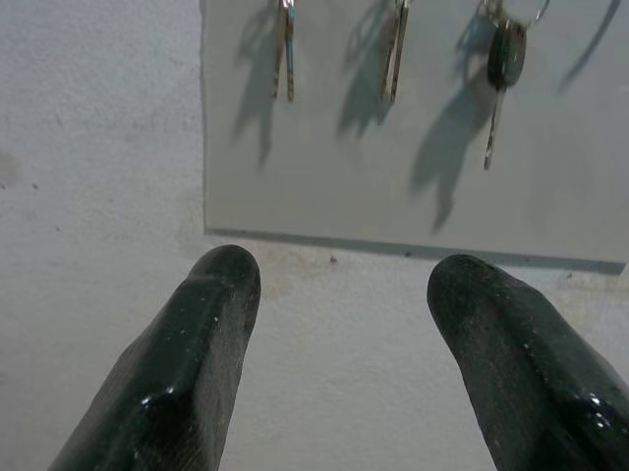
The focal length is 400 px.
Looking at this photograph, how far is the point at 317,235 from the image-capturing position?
30.0 cm

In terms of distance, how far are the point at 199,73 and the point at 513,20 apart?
7.55 inches

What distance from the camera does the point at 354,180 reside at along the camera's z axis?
0.277 meters

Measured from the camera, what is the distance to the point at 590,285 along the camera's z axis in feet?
1.008

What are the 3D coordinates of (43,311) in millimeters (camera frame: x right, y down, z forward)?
(-240, 67, 349)

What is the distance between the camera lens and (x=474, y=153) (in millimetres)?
264

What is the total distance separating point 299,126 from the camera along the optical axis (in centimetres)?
26.4

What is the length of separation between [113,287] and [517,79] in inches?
13.20

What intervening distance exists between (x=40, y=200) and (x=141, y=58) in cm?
13.9

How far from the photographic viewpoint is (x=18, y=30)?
0.257 metres

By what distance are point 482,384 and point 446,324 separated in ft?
0.063

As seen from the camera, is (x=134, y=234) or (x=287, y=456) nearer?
(x=134, y=234)

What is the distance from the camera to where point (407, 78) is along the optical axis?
0.246m

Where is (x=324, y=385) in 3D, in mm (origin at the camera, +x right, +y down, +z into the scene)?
(6, 137, 366)

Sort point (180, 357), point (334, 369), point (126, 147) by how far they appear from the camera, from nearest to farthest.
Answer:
1. point (180, 357)
2. point (126, 147)
3. point (334, 369)

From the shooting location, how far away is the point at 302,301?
1.077 feet

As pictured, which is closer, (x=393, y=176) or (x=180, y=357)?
(x=180, y=357)

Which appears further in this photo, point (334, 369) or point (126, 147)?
point (334, 369)

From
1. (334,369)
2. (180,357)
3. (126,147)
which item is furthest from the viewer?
(334,369)

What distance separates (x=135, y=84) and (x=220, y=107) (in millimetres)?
60

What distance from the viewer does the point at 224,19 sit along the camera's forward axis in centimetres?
24.2

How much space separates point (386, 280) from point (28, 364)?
343mm

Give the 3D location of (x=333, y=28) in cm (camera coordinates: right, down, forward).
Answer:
(0.9, -12.3, 23.7)
